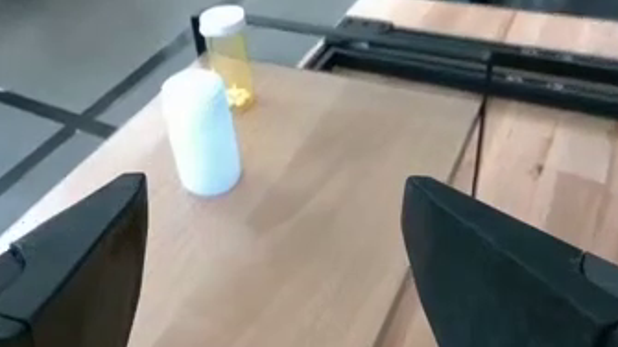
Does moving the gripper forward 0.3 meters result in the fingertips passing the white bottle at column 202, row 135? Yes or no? yes
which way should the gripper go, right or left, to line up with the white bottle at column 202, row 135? left
